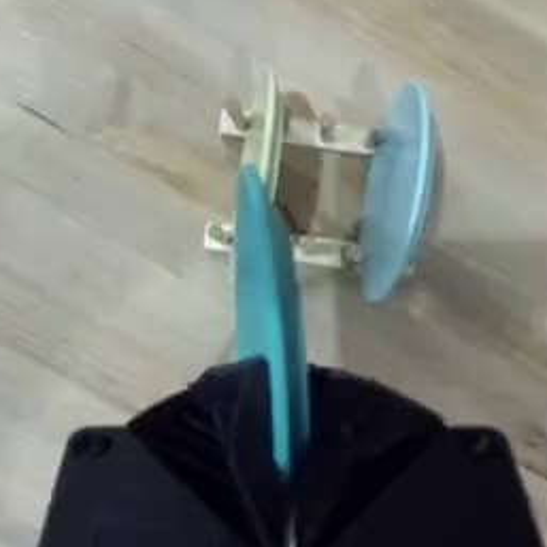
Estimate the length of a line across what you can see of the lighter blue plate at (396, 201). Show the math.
True size ≈ 10.5 cm
Edge pixels: (384, 296), (415, 84)
Apparent size = √((415 − 384)² + (296 − 84)²) = 214 px
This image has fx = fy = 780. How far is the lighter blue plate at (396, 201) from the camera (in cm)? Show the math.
Distance from the camera = focal length × true size / apparent size = 780 × 10.5 / 214 = 38.3 cm
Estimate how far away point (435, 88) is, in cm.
46.7
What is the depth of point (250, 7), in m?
0.467
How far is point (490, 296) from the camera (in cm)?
47.5
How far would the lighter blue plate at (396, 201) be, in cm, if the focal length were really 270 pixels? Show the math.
Distance from the camera = focal length × true size / apparent size = 270 × 10.5 / 214 = 13.2 cm
